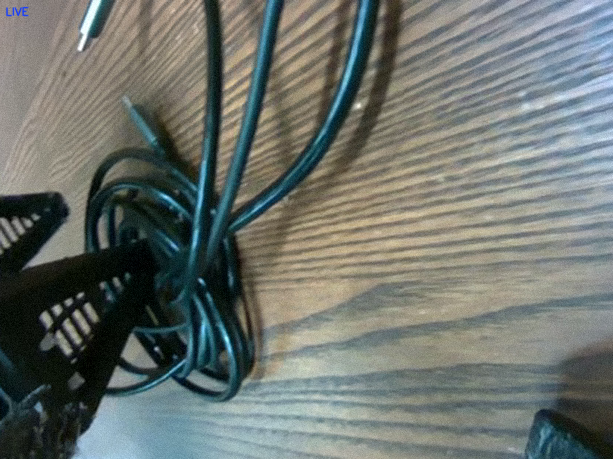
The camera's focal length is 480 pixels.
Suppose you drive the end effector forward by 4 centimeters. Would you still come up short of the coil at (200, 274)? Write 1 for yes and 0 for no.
1
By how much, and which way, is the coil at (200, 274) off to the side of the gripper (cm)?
3.8 centimeters left
